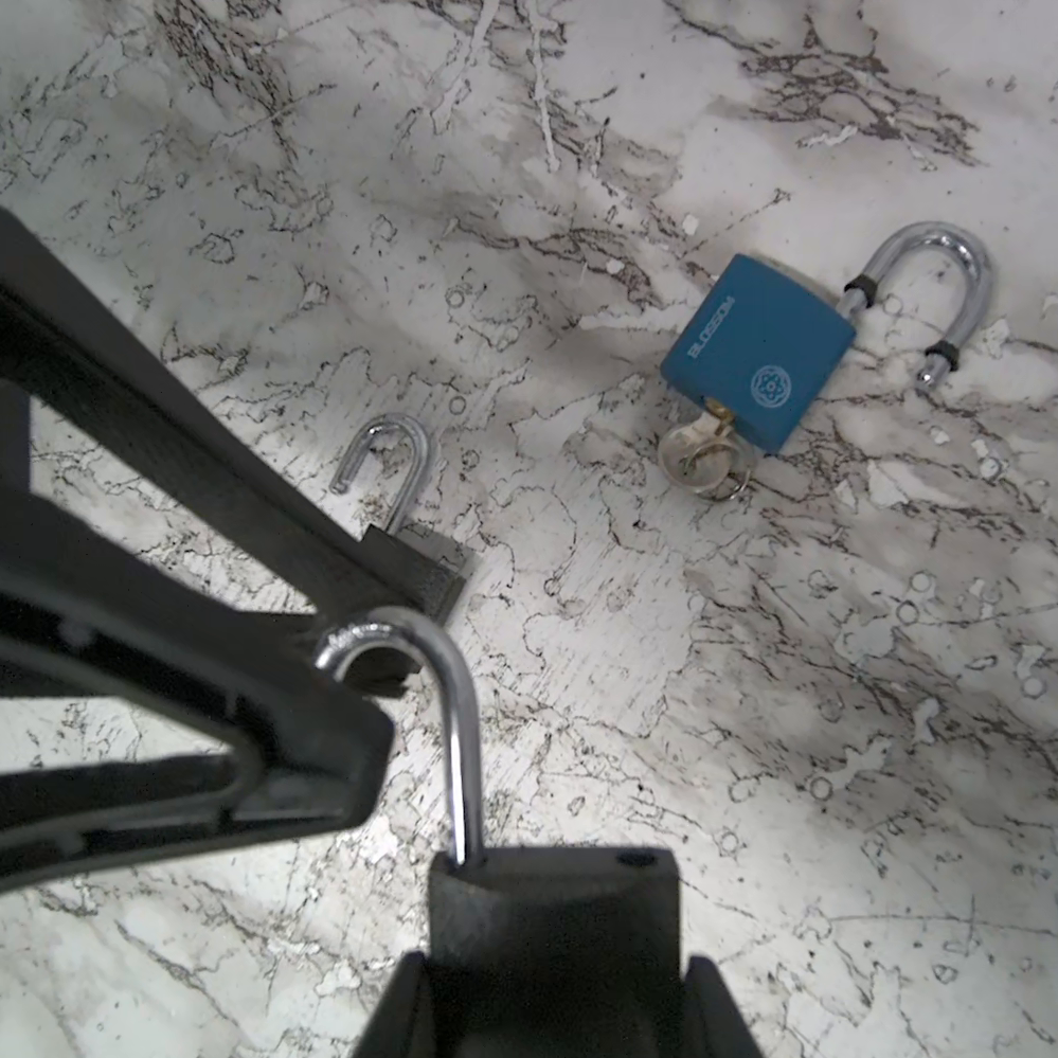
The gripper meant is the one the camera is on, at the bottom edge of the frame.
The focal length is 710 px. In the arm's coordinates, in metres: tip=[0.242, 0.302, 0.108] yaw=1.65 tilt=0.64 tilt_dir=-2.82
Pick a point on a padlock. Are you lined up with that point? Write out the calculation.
Padlock: pixel (553, 925)
Spot straight below the gripper: (561, 998)
Error right in the image ≈ 0.001 m
Error up in the image ≈ 0.012 m
Image right, in the arm's axes = (cos(yaw), sin(yaw)) = (cos(1.65), sin(1.65)) = (-0.079, 0.997)
Image up, in the arm's axes = (-sin(yaw), cos(yaw)) = (-0.997, -0.079)
Move = error right · image right + error up · image up = 0.001 · (-0.079, 0.997) + 0.012 · (-0.997, -0.079) = (-0.012, 0.000) m
New position = tip + move = (0.242, 0.302) + (-0.012, 0.000) = (0.230, 0.302) m
Length of the move = √((-0.012)² + 0.000²) = 0.012 m
Lined up (within 0.02 m)? 0.012 < 0.02, so yes
